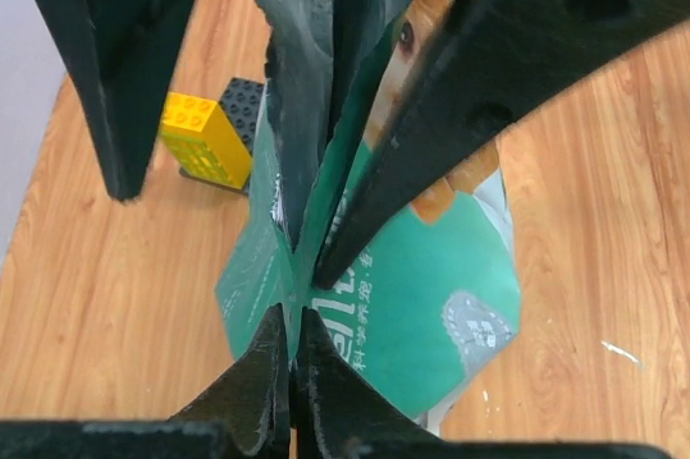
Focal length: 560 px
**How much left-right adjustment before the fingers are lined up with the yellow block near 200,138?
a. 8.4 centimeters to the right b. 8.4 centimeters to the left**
b. 8.4 centimeters to the left

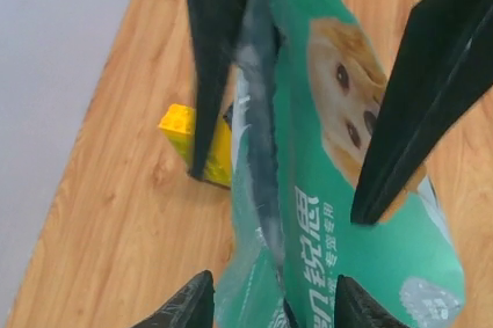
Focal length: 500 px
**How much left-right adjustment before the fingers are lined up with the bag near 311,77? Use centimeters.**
1.7 centimeters to the right

